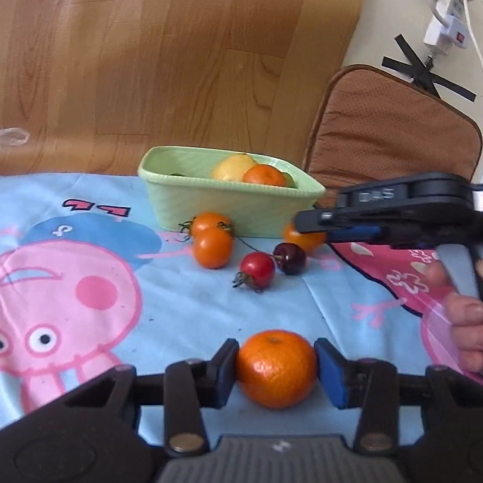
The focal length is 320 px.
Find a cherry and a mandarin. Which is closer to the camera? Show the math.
Cherry: at (291, 258), depth ≈ 24.7 cm
Mandarin: at (276, 368), depth ≈ 13.1 cm
Compare the depths: 13.1 < 24.7
Closer: mandarin
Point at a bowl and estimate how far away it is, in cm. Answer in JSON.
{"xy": [230, 204], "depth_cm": 26.0}
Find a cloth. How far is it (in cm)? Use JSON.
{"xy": [187, 312], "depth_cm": 18.9}
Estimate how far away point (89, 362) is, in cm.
13.7
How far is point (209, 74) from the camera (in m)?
0.385
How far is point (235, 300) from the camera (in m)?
0.209
